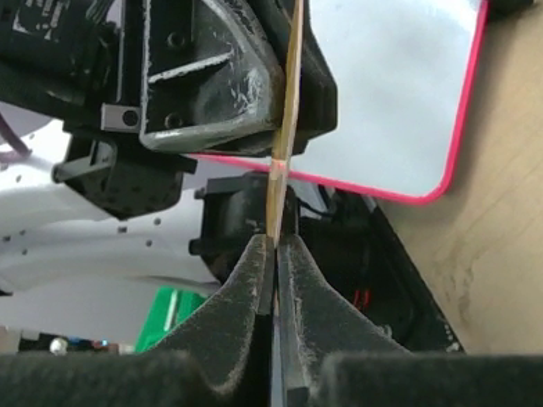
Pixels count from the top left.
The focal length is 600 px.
the surface at (288, 262) vs the surface at (531, 310) nearer: the surface at (288, 262)
depth at the surface at (315, 231): 0.50 meters
which nearer the surface at (252, 18) or the surface at (298, 277): the surface at (298, 277)
which nearer the surface at (122, 338) or the surface at (112, 206): the surface at (112, 206)
d(the surface at (315, 231), the surface at (252, 18)): 0.33 meters
dist the surface at (288, 262) to the surface at (112, 206): 0.28 meters
